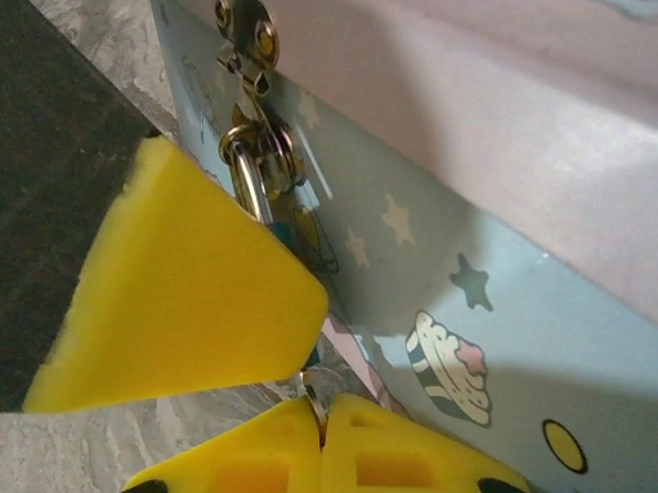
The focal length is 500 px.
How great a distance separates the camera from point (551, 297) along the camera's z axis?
4.9 centimetres

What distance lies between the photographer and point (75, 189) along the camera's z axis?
5.5cm

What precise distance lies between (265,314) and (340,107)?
3.1 centimetres

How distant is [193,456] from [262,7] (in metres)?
0.065

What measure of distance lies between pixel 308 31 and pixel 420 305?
1.54 inches

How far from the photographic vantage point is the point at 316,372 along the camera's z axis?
0.569 feet

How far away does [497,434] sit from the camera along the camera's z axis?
2.60 inches

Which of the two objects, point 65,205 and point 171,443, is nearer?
point 65,205

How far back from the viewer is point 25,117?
0.053m

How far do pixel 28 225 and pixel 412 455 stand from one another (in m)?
0.058

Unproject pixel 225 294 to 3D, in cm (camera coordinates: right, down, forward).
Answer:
(-1.4, 0.6, 6.6)

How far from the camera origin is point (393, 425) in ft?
0.262

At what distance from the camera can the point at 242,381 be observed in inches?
2.87

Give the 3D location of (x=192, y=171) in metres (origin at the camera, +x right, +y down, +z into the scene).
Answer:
(-0.016, -0.009, 0.059)

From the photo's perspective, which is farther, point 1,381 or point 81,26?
point 81,26

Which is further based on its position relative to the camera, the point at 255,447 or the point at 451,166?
the point at 255,447

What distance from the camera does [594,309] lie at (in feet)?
0.149
